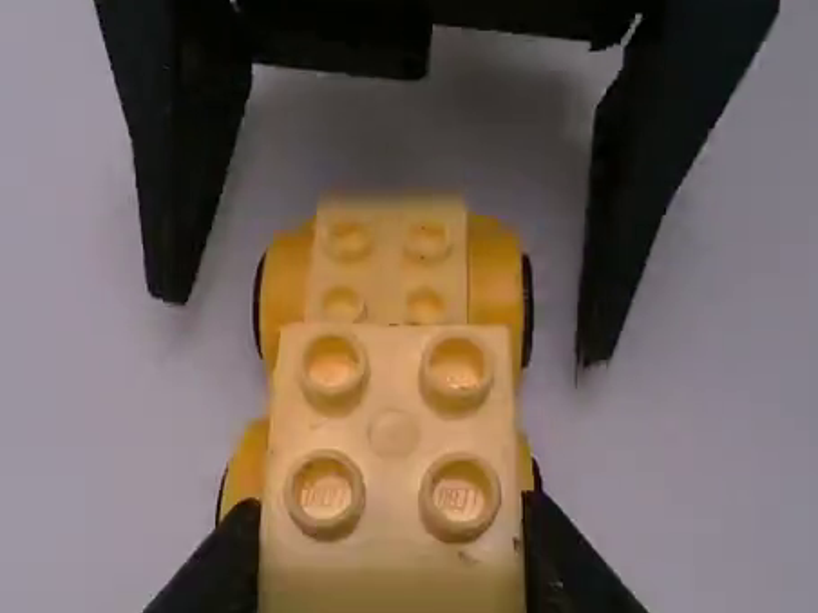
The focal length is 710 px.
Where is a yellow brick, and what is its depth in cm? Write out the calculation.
Location: (393, 525)
Edge pixels: (263, 514), (520, 514)
Size in pixels = 520 - 263 = 257 px
True size ~ 3.0 cm
Depth = focal length * true size / size in pixels = 710 * 3.0 / 257 = 8.3 cm
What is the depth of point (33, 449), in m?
0.166
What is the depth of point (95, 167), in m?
0.214
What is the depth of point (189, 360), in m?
0.177
